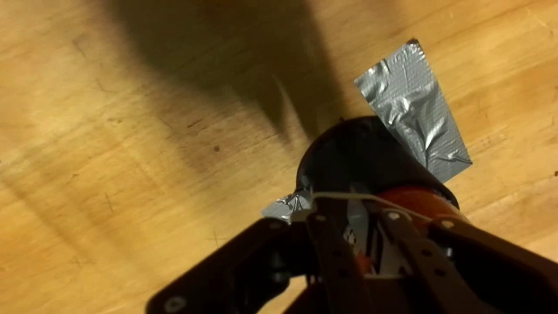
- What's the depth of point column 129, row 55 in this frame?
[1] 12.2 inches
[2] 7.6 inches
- 2
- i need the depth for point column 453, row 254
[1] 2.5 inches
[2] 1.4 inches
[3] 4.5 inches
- 3
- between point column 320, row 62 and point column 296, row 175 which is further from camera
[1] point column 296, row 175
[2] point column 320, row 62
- 1
